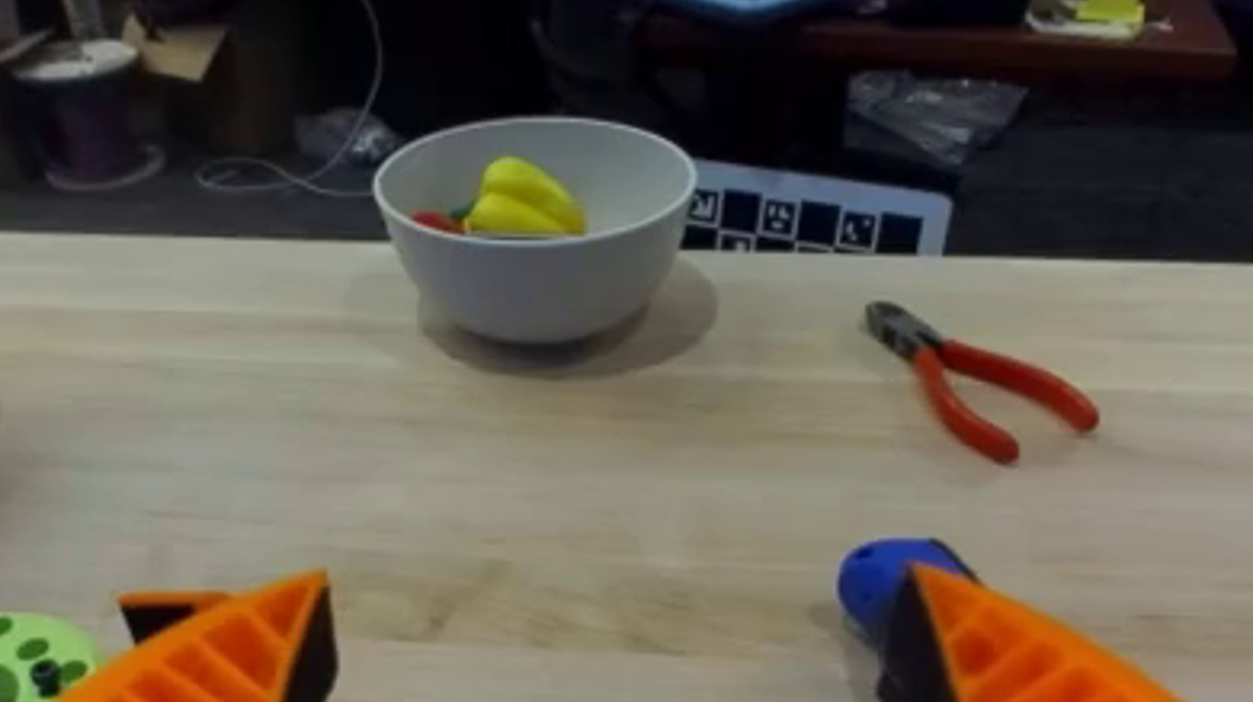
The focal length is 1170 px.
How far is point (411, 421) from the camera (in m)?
0.520
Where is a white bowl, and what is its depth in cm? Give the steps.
Location: (523, 290)
Endpoints: (389, 230), (680, 230)
Span in the image = 680 − 389 = 291 px
Real span ≈ 13.0 cm
Depth = focal length × real span ÷ span in the image = 1170 × 13.0 ÷ 291 = 52.3 cm
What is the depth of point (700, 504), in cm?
47.1
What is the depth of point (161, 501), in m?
0.474
